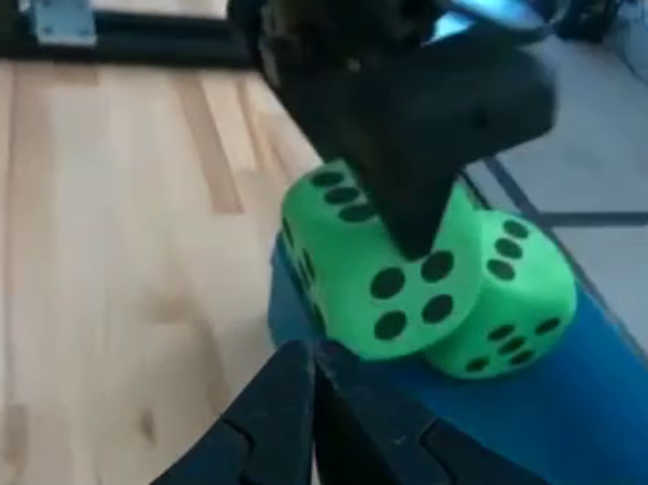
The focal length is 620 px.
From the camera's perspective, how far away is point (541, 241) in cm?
39.6

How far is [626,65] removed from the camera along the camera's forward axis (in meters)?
3.231

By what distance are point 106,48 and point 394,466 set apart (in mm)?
569

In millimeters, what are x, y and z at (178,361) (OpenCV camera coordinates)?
(-86, 70, 358)

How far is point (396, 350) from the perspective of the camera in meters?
0.302

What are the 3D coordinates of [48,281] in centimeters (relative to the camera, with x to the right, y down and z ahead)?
(-17.2, 2.4, 37.3)

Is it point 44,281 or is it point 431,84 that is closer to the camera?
point 431,84

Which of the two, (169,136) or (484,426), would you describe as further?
(169,136)

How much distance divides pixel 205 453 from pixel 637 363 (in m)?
0.359

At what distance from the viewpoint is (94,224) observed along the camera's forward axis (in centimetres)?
41.8

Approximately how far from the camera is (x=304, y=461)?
65mm

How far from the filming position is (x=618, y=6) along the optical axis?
3185 mm

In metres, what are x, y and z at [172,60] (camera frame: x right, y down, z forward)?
(-0.144, -0.173, 0.586)

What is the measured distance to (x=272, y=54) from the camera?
294mm

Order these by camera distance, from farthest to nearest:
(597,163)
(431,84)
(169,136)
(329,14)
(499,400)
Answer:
1. (597,163)
2. (169,136)
3. (499,400)
4. (329,14)
5. (431,84)

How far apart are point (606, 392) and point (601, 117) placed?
266.2 centimetres

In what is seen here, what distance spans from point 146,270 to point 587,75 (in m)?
3.081

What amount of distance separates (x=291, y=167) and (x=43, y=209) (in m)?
0.203

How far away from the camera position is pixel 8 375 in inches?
12.63

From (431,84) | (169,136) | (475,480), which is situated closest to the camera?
(475,480)

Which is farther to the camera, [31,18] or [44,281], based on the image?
[31,18]

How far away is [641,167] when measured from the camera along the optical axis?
99.59 inches

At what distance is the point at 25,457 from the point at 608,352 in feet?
1.086
